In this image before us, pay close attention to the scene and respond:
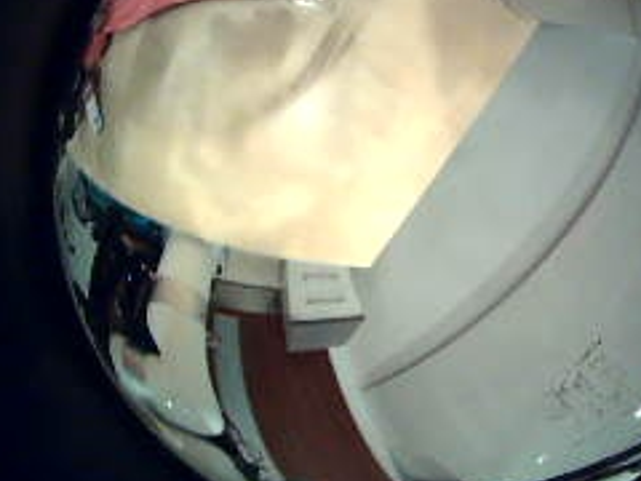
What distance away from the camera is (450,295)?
0.702 meters

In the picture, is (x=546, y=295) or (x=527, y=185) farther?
(x=527, y=185)

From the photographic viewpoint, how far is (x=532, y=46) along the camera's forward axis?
20.6 cm

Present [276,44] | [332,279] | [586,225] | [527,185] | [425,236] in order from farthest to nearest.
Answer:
[332,279]
[425,236]
[527,185]
[586,225]
[276,44]

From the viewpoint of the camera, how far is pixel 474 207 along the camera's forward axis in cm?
58.6

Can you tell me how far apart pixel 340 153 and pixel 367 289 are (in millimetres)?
1129

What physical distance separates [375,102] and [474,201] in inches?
25.09

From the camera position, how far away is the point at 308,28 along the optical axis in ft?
0.451

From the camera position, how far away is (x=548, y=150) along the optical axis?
0.291 metres

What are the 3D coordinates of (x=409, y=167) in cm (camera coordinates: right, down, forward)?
(12.9, -10.7, 26.5)

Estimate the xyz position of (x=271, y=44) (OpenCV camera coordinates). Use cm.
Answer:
(-7.4, -18.1, 15.0)

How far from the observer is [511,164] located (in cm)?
42.5

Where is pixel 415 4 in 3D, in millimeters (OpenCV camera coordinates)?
(69, -249, 101)

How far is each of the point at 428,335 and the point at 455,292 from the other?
0.260 meters

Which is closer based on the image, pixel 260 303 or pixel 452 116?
pixel 452 116

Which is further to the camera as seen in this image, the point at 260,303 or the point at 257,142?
the point at 260,303

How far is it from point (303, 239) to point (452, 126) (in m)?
0.300

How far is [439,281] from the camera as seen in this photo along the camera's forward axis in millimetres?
752

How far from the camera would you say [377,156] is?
0.250 metres

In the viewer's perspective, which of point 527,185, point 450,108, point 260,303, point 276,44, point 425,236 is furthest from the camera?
point 260,303

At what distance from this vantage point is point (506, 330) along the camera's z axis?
1.557 ft

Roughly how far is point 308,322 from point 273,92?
1.033 metres

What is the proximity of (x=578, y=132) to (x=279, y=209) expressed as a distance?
82.0cm
